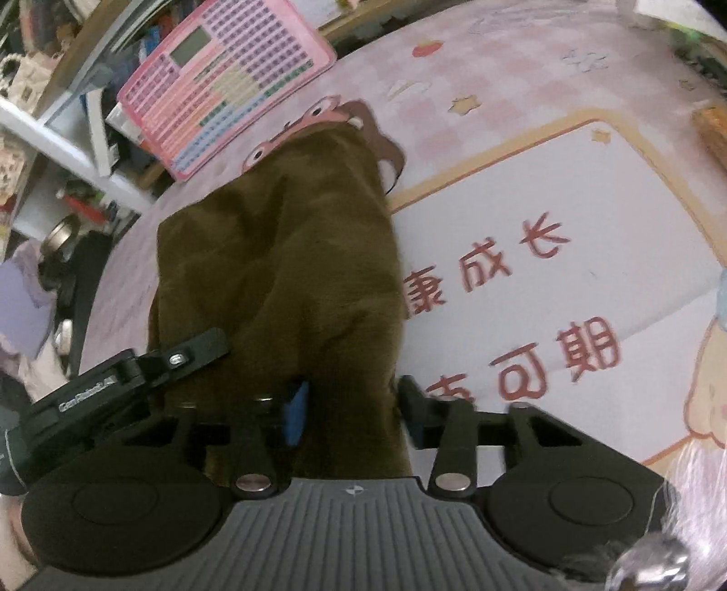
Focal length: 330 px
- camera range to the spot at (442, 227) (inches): 8
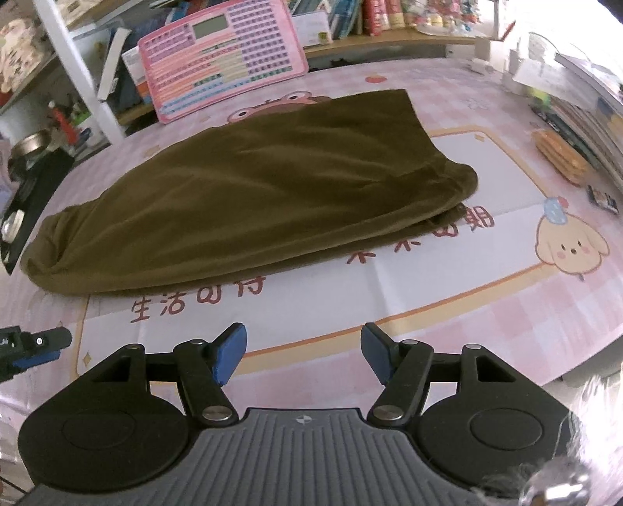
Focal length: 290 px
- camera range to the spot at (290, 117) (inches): 12
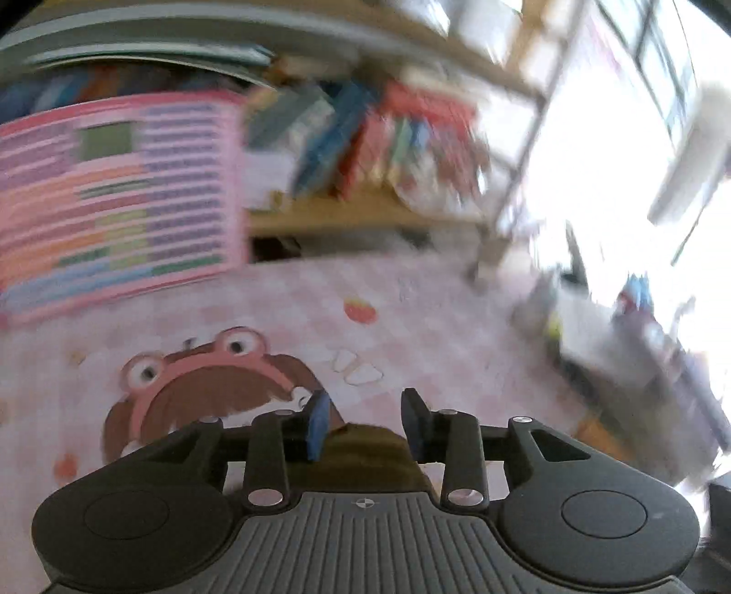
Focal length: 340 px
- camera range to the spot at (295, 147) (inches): 16
